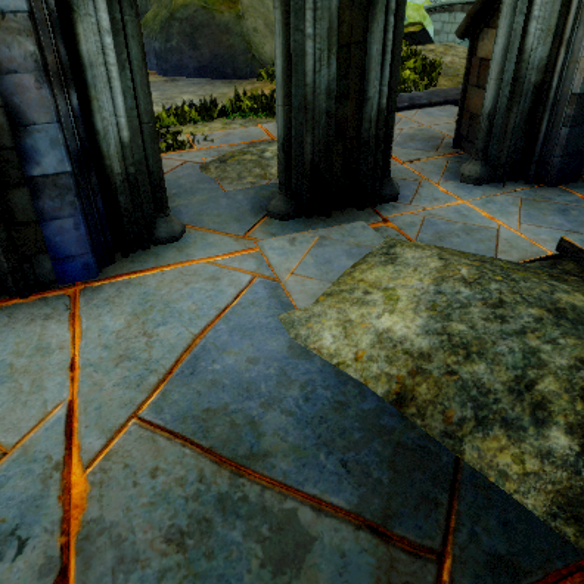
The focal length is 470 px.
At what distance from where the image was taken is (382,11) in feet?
11.5

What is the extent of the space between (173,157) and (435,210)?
3.27m

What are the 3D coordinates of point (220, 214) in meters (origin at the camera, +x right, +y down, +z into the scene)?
(-0.70, -0.77, 4.47)

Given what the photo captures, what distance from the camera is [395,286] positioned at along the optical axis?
3266 millimetres

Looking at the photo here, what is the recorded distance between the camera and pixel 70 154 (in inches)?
122

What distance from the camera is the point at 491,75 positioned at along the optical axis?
4.44m

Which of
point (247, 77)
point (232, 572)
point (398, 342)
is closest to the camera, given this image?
point (232, 572)

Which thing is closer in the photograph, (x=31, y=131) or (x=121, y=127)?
(x=31, y=131)

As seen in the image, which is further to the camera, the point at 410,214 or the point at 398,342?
the point at 410,214

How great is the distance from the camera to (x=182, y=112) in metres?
6.95

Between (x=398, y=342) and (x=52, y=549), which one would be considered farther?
(x=398, y=342)

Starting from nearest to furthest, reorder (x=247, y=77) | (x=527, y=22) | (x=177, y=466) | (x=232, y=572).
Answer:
(x=232, y=572) < (x=177, y=466) < (x=527, y=22) < (x=247, y=77)

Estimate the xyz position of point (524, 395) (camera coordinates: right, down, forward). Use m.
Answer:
(1.14, 0.49, 2.49)

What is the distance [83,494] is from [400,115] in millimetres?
6618

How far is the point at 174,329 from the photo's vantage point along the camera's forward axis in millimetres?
3159

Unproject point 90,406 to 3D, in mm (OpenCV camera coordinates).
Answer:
(-1116, 610, 2660)

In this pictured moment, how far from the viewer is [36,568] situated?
202 cm

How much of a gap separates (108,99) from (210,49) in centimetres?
967

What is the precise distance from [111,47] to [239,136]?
350 centimetres

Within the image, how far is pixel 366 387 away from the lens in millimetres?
2774

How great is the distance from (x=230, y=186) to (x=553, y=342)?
135 inches

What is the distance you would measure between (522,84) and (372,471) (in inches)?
156

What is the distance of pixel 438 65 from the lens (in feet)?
30.3
